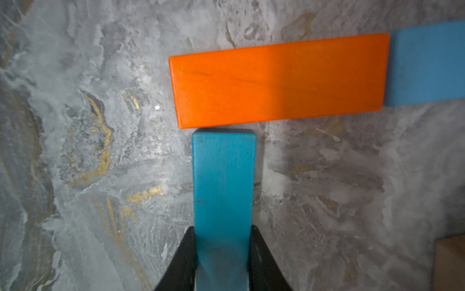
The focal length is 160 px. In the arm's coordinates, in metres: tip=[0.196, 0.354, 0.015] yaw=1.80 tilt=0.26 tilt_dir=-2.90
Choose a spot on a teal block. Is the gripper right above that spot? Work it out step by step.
Teal block: pixel (223, 176)
Where the gripper would land: (224, 236)
Offset right in the image ~ -0.002 m
Offset up in the image ~ 0.037 m
Image right, in the arm's axes = (cos(yaw), sin(yaw)) = (cos(1.80), sin(1.80)) = (-0.227, 0.974)
Image up, in the arm's axes = (-sin(yaw), cos(yaw)) = (-0.974, -0.227)
Move = offset right * image right + offset up * image up = -0.002 * (-0.227, 0.974) + 0.037 * (-0.974, -0.227) = (-0.036, -0.010) m
Goal = tip + move = (0.196, 0.354) + (-0.036, -0.010) = (0.160, 0.344) m
Distance to move = sqrt((-0.036)**2 + (-0.010)**2) = 0.037 m
Lined up (within 0.02 m)? 0.037 >= 0.02, so no
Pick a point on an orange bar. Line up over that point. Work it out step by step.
Orange bar: pixel (276, 78)
Where the gripper would land: (224, 236)
Offset right in the image ~ 0.021 m
Offset up in the image ~ 0.079 m
Image right, in the arm's axes = (cos(yaw), sin(yaw)) = (cos(1.80), sin(1.80)) = (-0.227, 0.974)
Image up, in the arm's axes = (-sin(yaw), cos(yaw)) = (-0.974, -0.227)
Move = offset right * image right + offset up * image up = 0.021 * (-0.227, 0.974) + 0.079 * (-0.974, -0.227) = (-0.082, 0.003) m
Goal = tip + move = (0.196, 0.354) + (-0.082, 0.003) = (0.114, 0.357) m
Distance to move = sqrt((-0.082)**2 + 0.003**2) = 0.082 m
Already lined up (within 0.02 m)? 0.082 >= 0.02, so no
